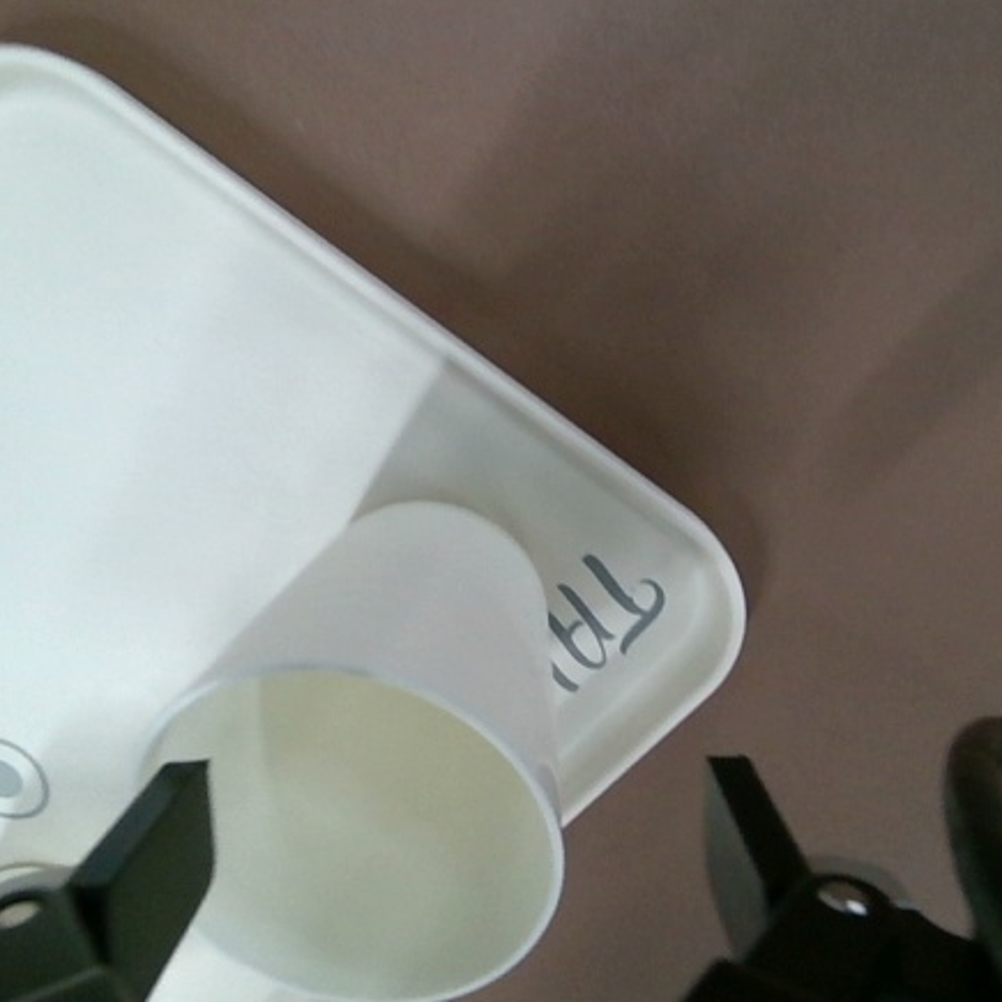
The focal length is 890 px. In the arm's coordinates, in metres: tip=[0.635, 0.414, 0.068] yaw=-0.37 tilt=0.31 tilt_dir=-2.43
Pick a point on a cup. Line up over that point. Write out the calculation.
Cup: at (378, 793)
Spot straight below the gripper: (472, 726)
Offset right in the image ≈ -0.017 m
Offset up in the image ≈ -0.013 m
Image right, in the arm's axes = (cos(yaw), sin(yaw)) = (cos(-0.37), sin(-0.37)) = (0.932, -0.362)
Image up, in the arm's axes = (-sin(yaw), cos(yaw)) = (0.362, 0.932)
Move = offset right × image right + offset up × image up = -0.017 × (0.932, -0.362) + (-0.013) × (0.362, 0.932) = (-0.021, -0.006) m
Target = tip + move = (0.635, 0.414) + (-0.021, -0.006) = (0.614, 0.408) m
Length of the move = √((-0.021)² + (-0.006)²) = 0.022 m
Lined up already (within 0.02 m)? 0.022 ≥ 0.02, so no
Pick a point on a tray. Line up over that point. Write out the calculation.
Tray: at (74, 355)
Spot straight below the gripper: (472, 726)
Offset right in the image ≈ -0.104 m
Offset up in the image ≈ 0.058 m
Image right, in the arm's axes = (cos(yaw), sin(yaw)) = (cos(-0.37), sin(-0.37)) = (0.932, -0.362)
Image up, in the arm's axes = (-sin(yaw), cos(yaw)) = (0.362, 0.932)
Move = offset right × image right + offset up × image up = -0.104 × (0.932, -0.362) + 0.058 × (0.362, 0.932) = (-0.076, 0.092) m
Target = tip + move = (0.635, 0.414) + (-0.076, 0.092) = (0.559, 0.506) m
Length of the move = √((-0.076)² + 0.092²) = 0.119 m
Lined up already (within 0.02 m)? 0.119 ≥ 0.02, so no
